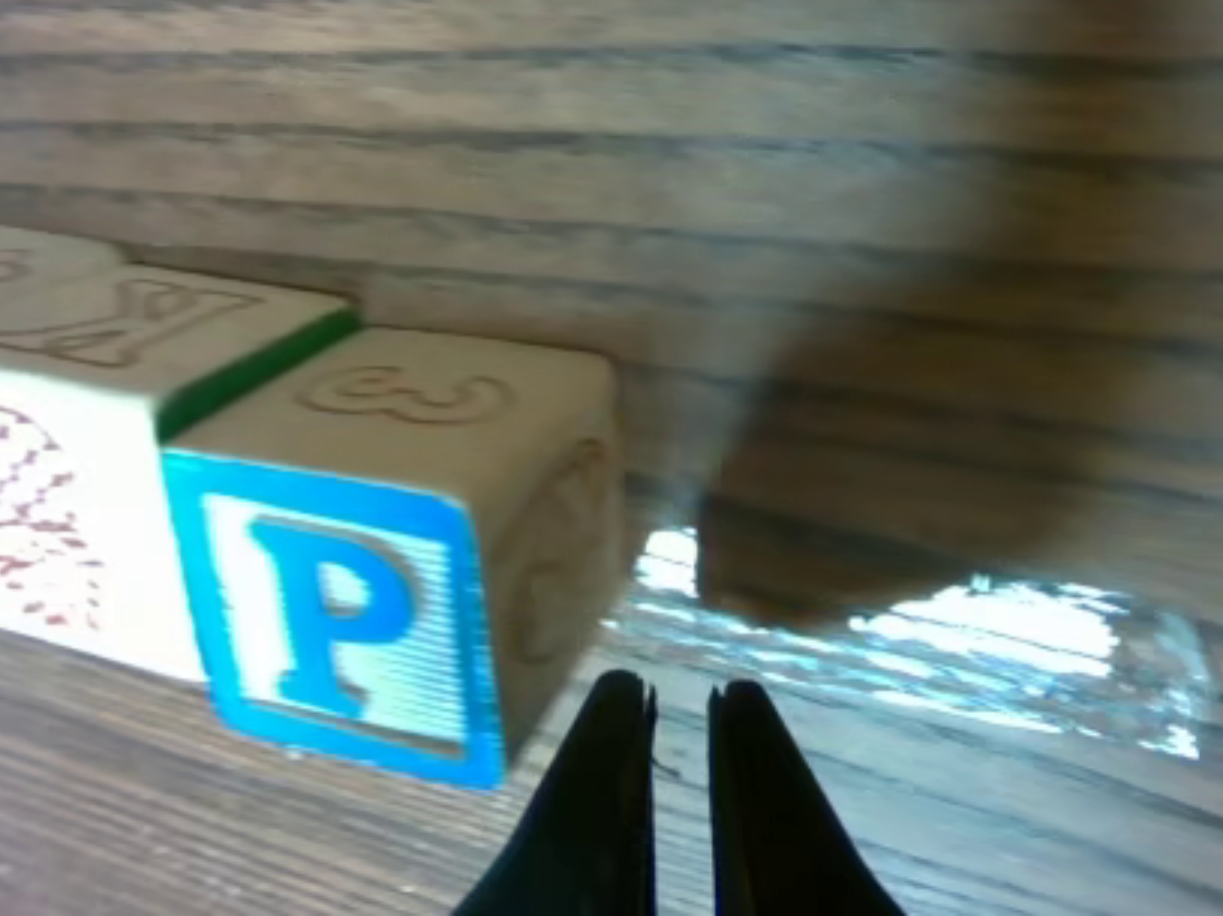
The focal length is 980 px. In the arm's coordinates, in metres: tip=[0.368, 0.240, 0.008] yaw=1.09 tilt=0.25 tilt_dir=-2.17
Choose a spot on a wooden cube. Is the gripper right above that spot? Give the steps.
Wooden cube: pixel (398, 491)
Going straight down, the gripper lands at: (745, 633)
Gap right in the image ≈ -0.021 m
Gap up in the image ≈ 0.032 m
Image right, in the arm's axes = (cos(yaw), sin(yaw)) = (cos(1.09), sin(1.09)) = (0.462, 0.887)
Image up, in the arm's axes = (-sin(yaw), cos(yaw)) = (-0.887, 0.462)
Move = gap right × image right + gap up × image up = -0.021 × (0.462, 0.887) + 0.032 × (-0.887, 0.462) = (-0.038, -0.004) m
Goal = tip + move = (0.368, 0.240) + (-0.038, -0.004) = (0.330, 0.236) m
Length of the move = √((-0.038)² + (-0.004)²) = 0.038 m
Lined up (within 0.02 m)? 0.038 ≥ 0.02, so no
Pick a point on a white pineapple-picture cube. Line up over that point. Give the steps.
White pineapple-picture cube: pixel (37, 394)
Going straight down, the gripper lands at: (745, 633)
Gap right in the image ≈ -0.056 m
Gap up in the image ≈ 0.035 m
Image right, in the arm's axes = (cos(yaw), sin(yaw)) = (cos(1.09), sin(1.09)) = (0.462, 0.887)
Image up, in the arm's axes = (-sin(yaw), cos(yaw)) = (-0.887, 0.462)
Move = gap right × image right + gap up × image up = -0.056 × (0.462, 0.887) + 0.035 × (-0.887, 0.462) = (-0.057, -0.034) m
Goal = tip + move = (0.368, 0.240) + (-0.057, -0.034) = (0.311, 0.206) m
Length of the move = √((-0.057)² + (-0.034)²) = 0.066 m
Lined up to begin with (within 0.02 m)? 0.066 ≥ 0.02, so no
